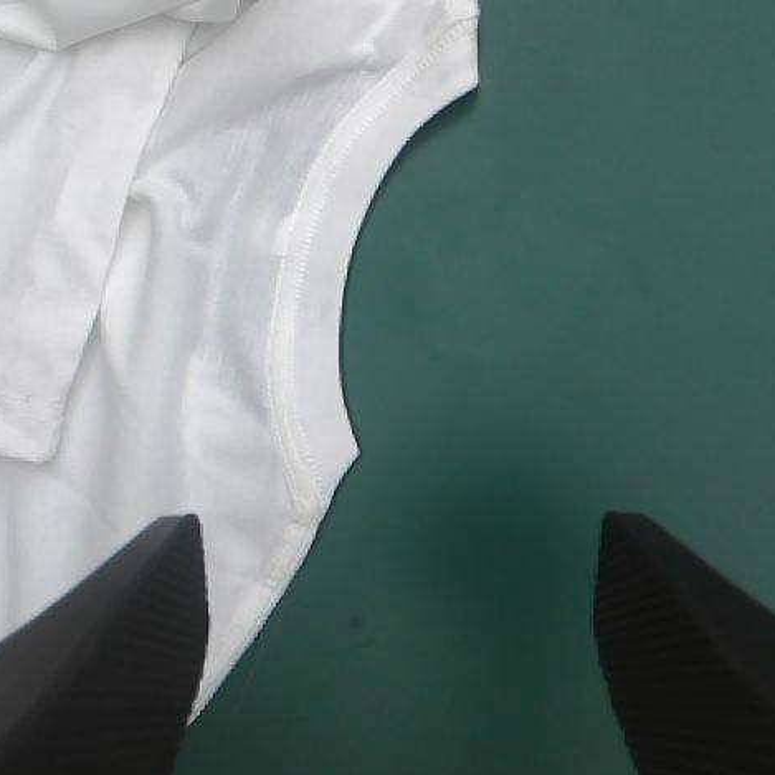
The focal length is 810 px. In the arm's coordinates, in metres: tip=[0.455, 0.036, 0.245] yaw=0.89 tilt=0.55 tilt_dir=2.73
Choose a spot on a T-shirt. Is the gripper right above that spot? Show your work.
T-shirt: at (118, 190)
Spot straight below the gripper: (460, 529)
Error right in the picture ≈ -0.132 m
Error up in the picture ≈ 0.123 m
Picture right, in the arm's axes = (cos(yaw), sin(yaw)) = (cos(0.89), sin(0.89)) = (0.629, 0.777)
Picture up, in the arm's axes = (-sin(yaw), cos(yaw)) = (-0.777, 0.629)
Move = error right × picture right + error up × picture up = -0.132 × (0.629, 0.777) + 0.123 × (-0.777, 0.629) = (-0.179, -0.025) m
Goal = tip + move = (0.455, 0.036) + (-0.179, -0.025) = (0.276, 0.011) m
Length of the move = √((-0.179)² + (-0.025)²) = 0.181 m
Lined up (within 0.02 m)? 0.181 ≥ 0.02, so no
